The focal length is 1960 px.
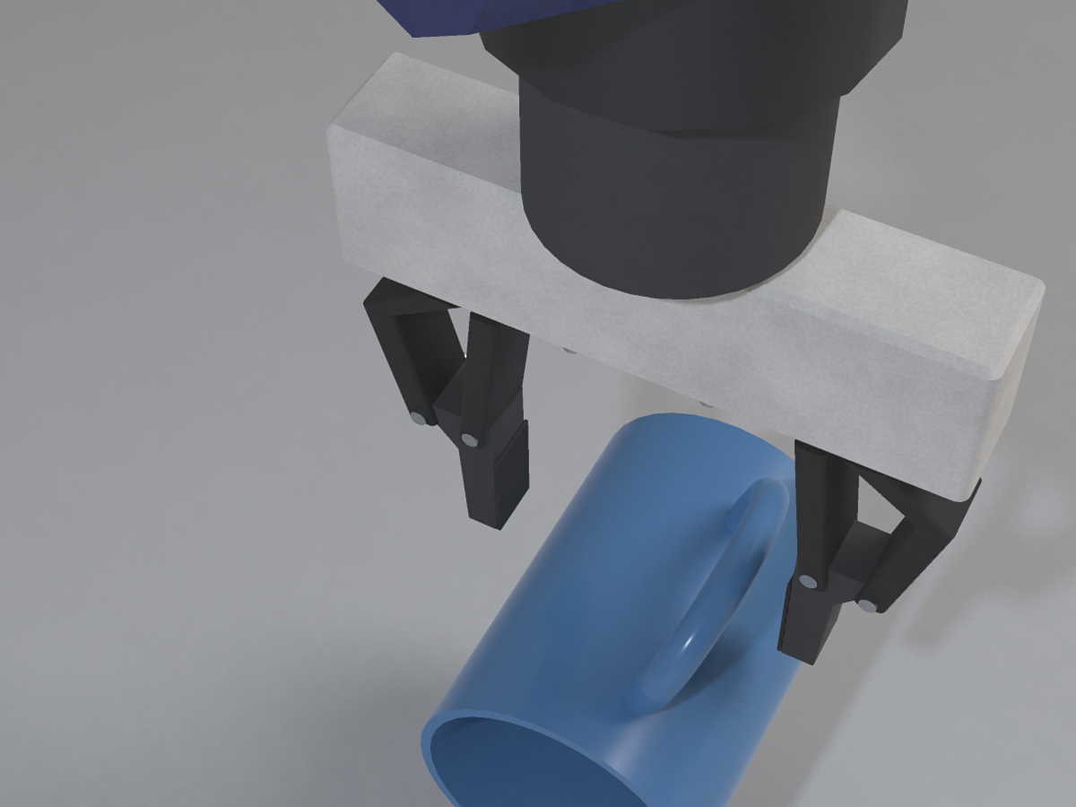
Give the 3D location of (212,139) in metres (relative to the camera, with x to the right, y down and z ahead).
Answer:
(-0.156, -0.127, 0.941)

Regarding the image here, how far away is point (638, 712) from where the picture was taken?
0.490m

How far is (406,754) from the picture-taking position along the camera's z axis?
0.626m

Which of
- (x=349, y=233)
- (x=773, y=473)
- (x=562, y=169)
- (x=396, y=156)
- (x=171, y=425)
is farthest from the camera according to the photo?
(x=171, y=425)

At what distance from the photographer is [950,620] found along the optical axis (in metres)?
0.675

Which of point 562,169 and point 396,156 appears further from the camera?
point 396,156

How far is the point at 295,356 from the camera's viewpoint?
0.799 meters

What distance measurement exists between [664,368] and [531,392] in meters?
0.352

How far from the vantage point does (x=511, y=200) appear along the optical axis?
41.4 centimetres

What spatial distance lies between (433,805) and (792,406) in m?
0.245

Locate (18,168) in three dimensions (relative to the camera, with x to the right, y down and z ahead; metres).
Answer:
(-0.243, -0.110, 0.919)

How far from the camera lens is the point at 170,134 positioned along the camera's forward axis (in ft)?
3.098

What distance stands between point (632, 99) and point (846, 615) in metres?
0.372

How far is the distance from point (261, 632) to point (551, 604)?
18.5 centimetres

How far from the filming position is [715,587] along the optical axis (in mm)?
477

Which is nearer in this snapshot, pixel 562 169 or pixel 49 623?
pixel 562 169

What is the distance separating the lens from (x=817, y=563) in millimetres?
459

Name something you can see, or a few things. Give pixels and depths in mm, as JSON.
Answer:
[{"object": "mug", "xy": [616, 627], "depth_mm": 506}]
